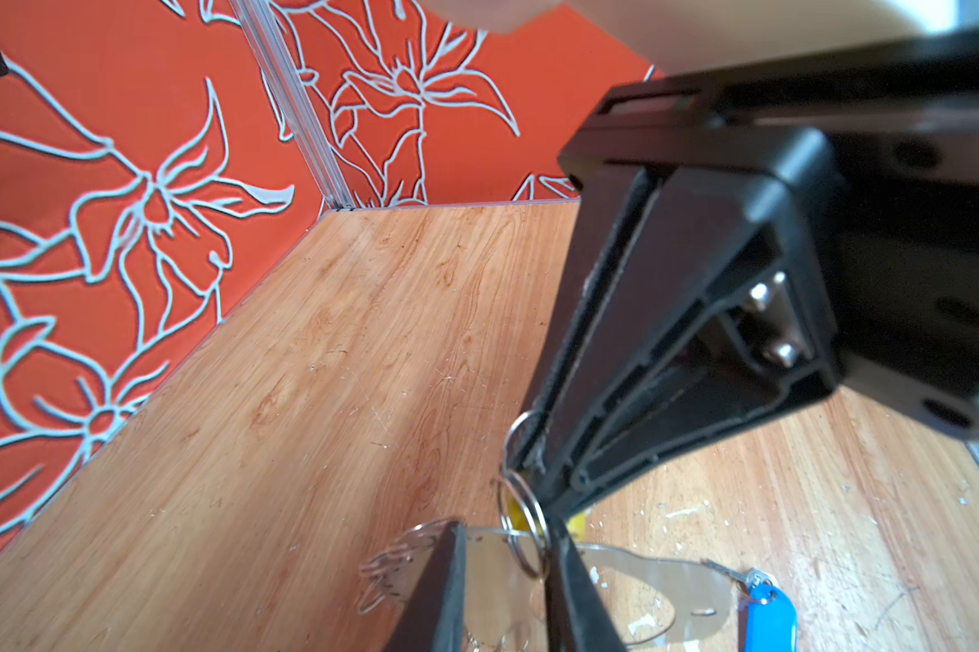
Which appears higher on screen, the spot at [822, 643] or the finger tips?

The finger tips.

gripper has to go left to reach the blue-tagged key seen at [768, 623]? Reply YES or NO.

NO.

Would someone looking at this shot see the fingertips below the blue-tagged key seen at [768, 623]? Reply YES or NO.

NO.

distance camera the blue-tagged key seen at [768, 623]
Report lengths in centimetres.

20.0

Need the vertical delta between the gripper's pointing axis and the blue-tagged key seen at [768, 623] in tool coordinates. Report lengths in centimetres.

down 13.6

